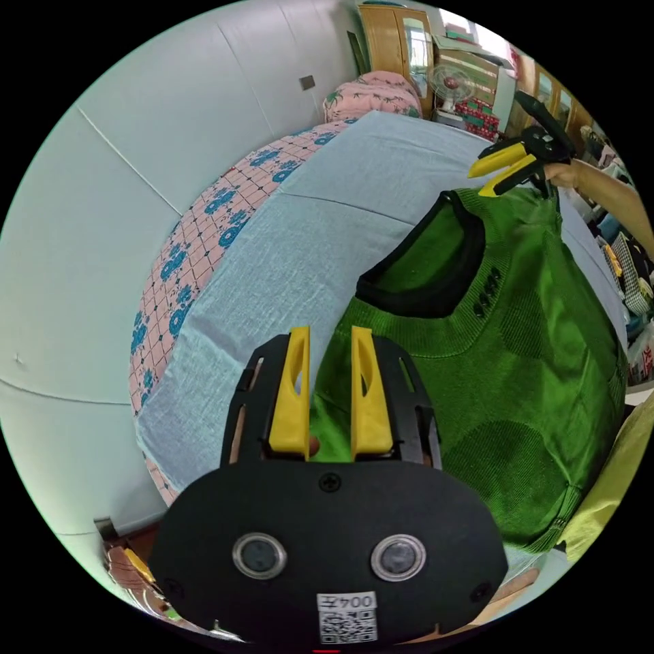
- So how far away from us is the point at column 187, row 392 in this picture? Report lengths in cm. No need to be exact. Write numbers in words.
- twenty-two centimetres
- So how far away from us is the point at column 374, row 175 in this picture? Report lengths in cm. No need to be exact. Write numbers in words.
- twenty-six centimetres
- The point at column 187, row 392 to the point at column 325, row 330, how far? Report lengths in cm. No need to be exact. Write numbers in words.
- twenty-two centimetres
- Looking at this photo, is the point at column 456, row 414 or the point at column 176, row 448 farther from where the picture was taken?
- the point at column 176, row 448
